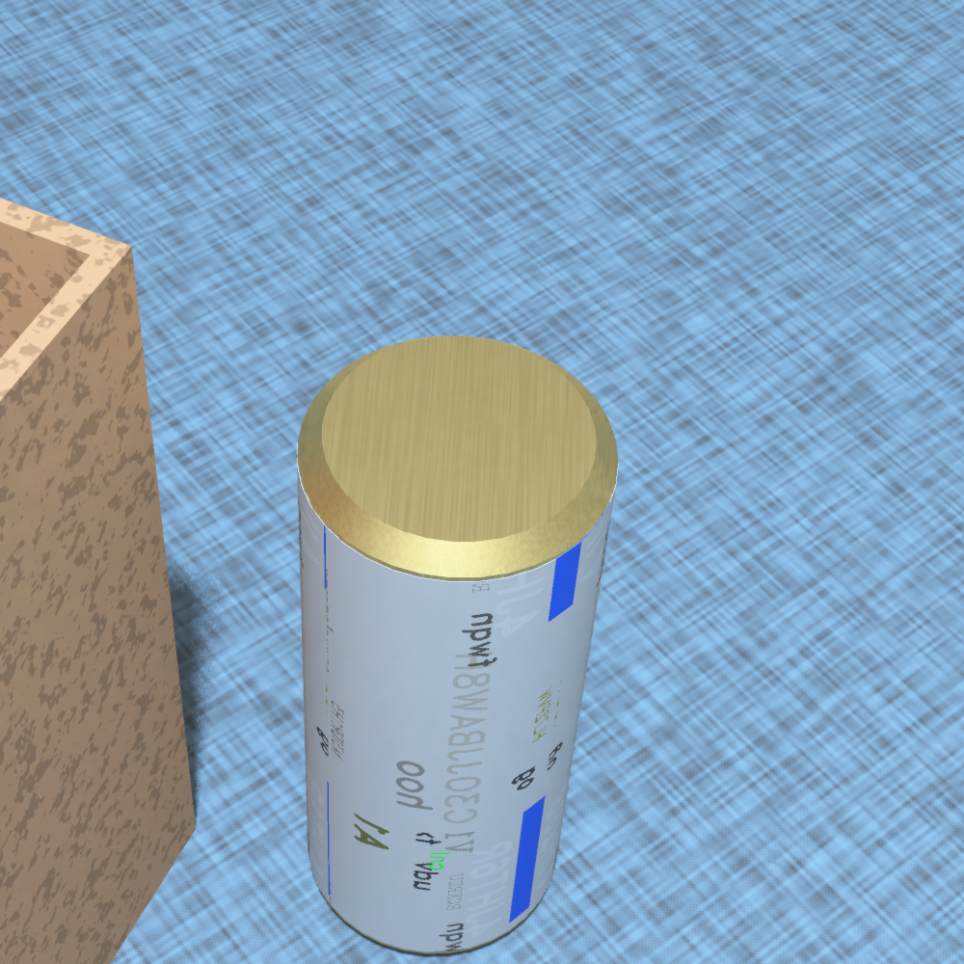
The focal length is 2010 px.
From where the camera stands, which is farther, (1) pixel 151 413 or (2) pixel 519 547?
(1) pixel 151 413

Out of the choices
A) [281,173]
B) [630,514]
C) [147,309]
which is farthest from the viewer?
[281,173]

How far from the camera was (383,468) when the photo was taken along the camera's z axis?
0.32m

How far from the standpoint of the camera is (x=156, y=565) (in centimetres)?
35.7

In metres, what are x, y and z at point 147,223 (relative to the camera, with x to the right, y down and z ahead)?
(-0.092, -0.071, 0.553)

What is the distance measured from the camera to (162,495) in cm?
49.1

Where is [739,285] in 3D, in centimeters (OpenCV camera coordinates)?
(7.0, -5.4, 54.9)

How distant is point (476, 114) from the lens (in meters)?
0.59

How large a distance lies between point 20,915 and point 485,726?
8.9cm

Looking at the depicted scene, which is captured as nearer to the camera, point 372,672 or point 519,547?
point 519,547

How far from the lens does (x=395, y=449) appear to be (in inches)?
12.84

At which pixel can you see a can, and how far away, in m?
(446, 630), 0.325 m

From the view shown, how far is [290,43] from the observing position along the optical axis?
0.61 meters

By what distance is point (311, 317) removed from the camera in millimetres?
532

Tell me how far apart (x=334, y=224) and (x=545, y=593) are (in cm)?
25.3

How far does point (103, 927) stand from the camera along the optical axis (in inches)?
15.69

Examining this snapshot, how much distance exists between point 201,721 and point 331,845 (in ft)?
0.21

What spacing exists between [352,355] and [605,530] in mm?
203
